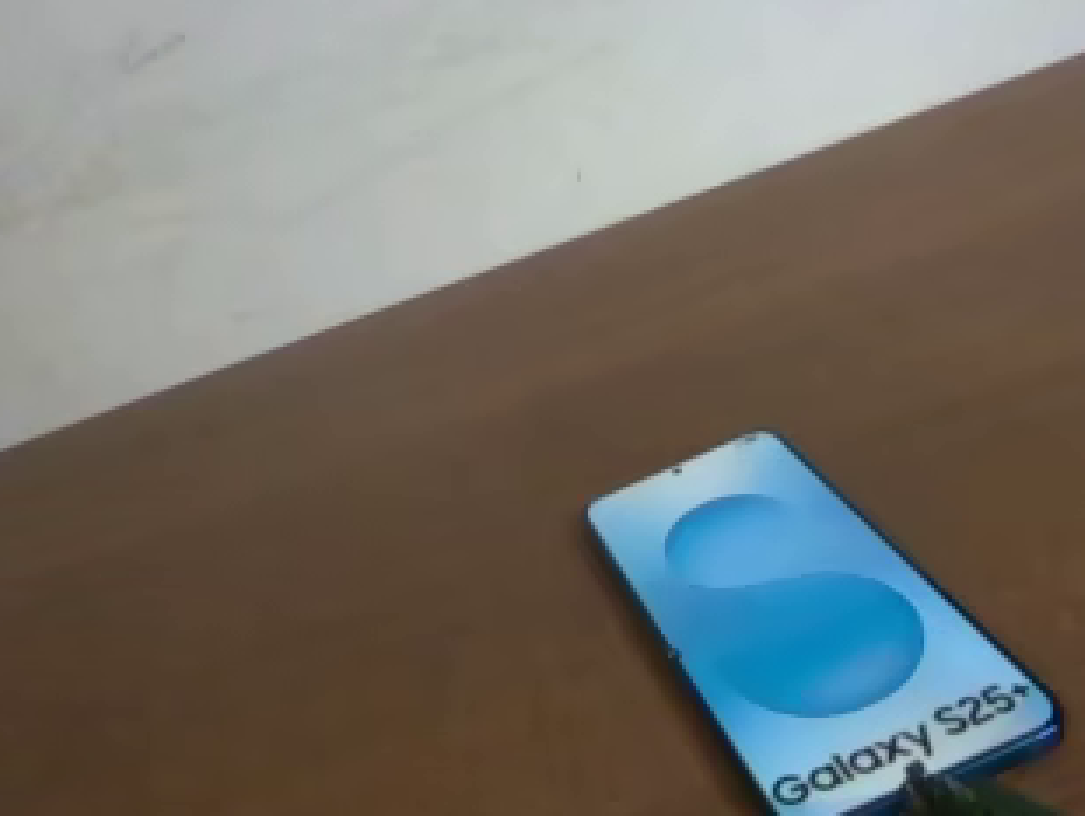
Prompt: The phone less wide than 0.1 meters? Return a boolean.
Response: True

Prompt: please estimate depth for the phone
Response: 0.300 meters

